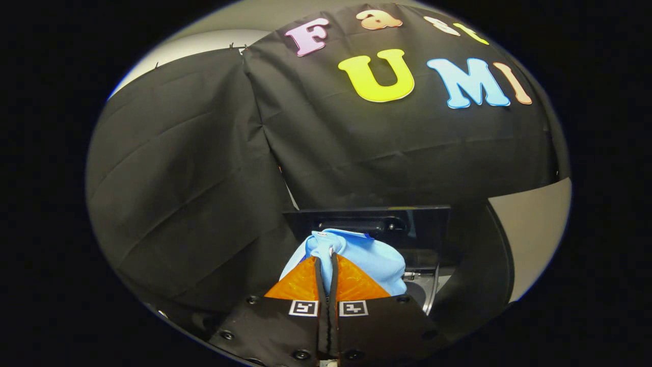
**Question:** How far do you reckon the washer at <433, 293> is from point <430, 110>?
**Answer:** It comes to 77.0 centimetres.

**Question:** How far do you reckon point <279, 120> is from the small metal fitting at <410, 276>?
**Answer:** It comes to 88.8 centimetres.

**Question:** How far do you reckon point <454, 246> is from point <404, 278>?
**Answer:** It comes to 80.9 centimetres.

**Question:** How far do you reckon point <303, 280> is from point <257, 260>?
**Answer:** It comes to 78.3 centimetres.

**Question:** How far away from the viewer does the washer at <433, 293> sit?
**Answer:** 25.4 centimetres.

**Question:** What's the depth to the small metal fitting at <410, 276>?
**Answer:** It's about 32.1 centimetres away.

